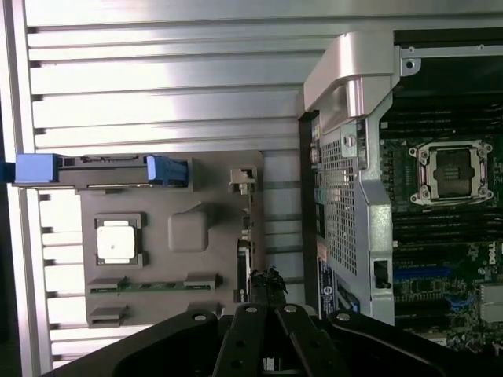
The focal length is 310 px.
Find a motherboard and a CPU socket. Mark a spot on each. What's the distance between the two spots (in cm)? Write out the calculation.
Motherboard: at (442, 149), depth ≈ 35.9 cm
CPU socket: at (451, 166), depth ≈ 36.2 cm
Gap across the image ≈ 2.3 cm
Depth gap = 36.2 - 35.9 = 0.3 cm
Distance = sqrt(gap across the image^2 + depth gap^2) = sqrt(2.3^2 + 0.3^2) = 2.3 cm
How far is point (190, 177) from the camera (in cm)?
33.2
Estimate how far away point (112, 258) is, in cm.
35.5
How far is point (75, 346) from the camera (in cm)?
38.1
